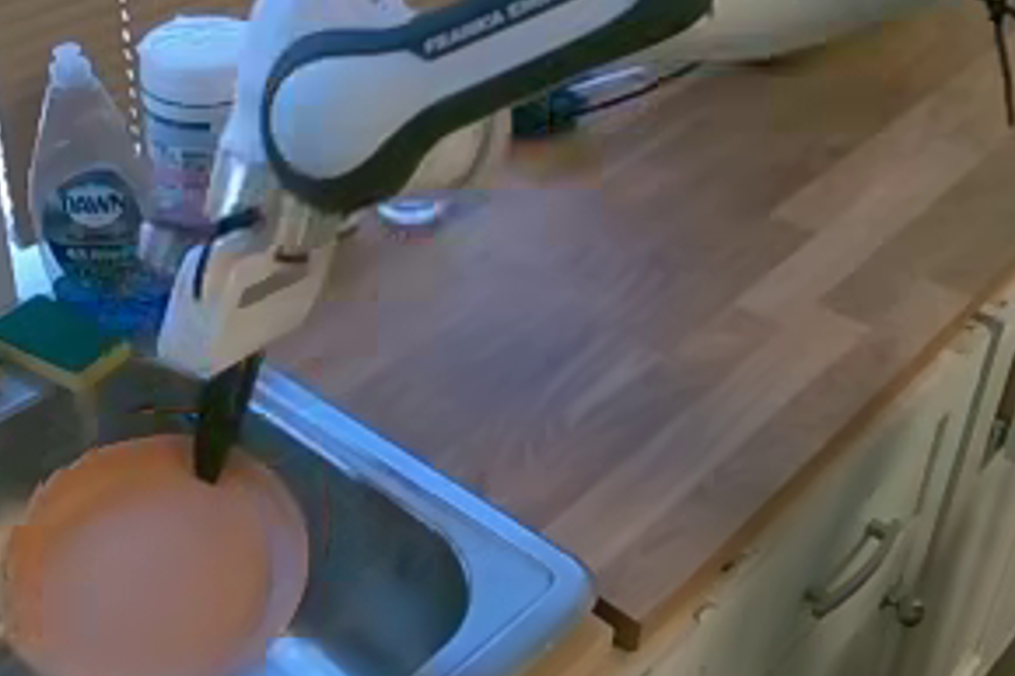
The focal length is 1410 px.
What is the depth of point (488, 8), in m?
0.735
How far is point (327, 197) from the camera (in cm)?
77.5
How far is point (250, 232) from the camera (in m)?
0.887
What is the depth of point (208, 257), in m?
0.835
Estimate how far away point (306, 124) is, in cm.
76.3
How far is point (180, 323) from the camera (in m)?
0.848
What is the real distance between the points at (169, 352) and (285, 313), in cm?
12.7
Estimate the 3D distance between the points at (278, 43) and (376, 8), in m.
0.064
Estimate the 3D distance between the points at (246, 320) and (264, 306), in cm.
2.8
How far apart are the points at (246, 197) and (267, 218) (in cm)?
1.9
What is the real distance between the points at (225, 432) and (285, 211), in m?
0.165
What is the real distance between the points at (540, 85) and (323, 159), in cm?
12.2
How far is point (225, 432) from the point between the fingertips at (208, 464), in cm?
3.5
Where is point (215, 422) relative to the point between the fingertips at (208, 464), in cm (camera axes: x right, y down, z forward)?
0.6, -3.2, -2.0
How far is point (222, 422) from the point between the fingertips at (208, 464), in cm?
4.1
